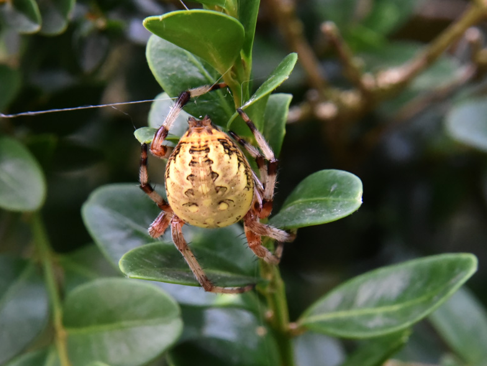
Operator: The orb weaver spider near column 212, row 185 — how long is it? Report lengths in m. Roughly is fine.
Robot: It measures roughly 0.03m.
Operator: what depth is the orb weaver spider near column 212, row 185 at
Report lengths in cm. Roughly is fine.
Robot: I'd say 9cm.
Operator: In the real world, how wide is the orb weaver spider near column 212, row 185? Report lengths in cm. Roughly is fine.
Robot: It measures about 2cm.
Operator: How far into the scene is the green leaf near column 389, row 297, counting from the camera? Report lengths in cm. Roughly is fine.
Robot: That's 9cm.
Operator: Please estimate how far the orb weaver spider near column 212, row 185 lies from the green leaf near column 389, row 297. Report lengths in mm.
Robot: Estimated: 28mm.
